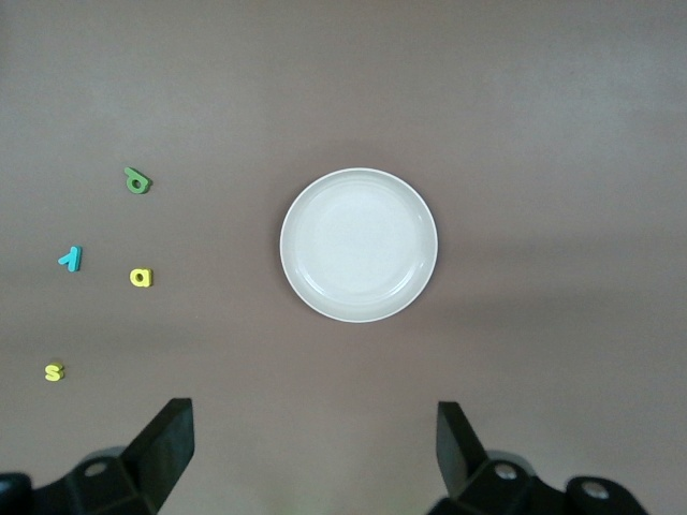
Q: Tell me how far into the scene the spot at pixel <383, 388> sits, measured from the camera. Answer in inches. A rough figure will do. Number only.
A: 23
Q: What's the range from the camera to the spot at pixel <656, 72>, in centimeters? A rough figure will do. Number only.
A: 50
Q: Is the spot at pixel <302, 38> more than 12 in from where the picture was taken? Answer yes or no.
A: yes
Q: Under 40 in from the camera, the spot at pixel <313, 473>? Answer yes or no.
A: yes
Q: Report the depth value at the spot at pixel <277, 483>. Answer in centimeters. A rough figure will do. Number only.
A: 63
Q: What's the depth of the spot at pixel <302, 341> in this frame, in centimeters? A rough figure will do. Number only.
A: 58
